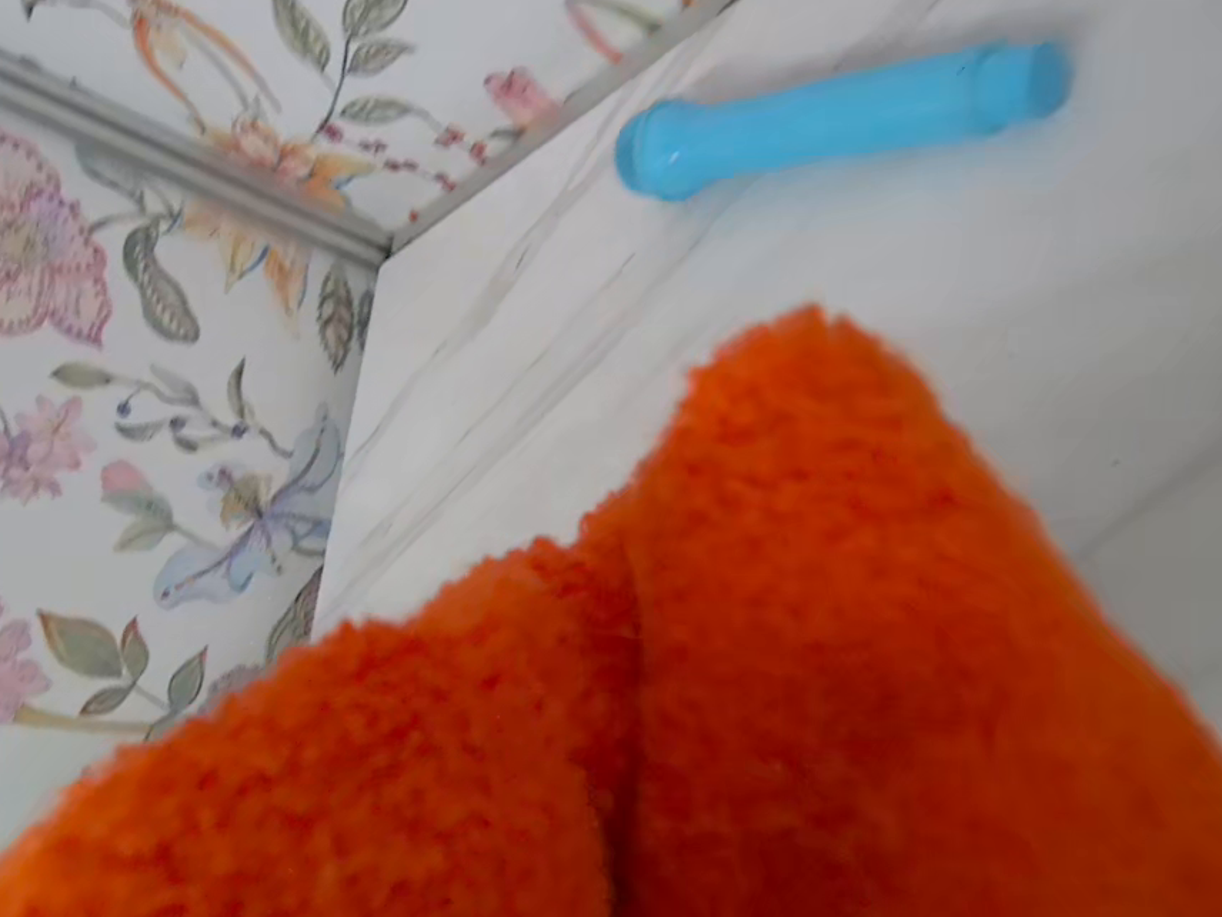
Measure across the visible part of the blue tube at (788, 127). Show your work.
Actual size ≈ 21.5 cm
Edge pixels: (618, 162), (1069, 71)
Apparent size = √((1069 - 618)² + (162 - 71)²) = 460 px
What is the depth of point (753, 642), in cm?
7.5
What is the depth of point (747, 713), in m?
0.074
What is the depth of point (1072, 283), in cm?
33.2
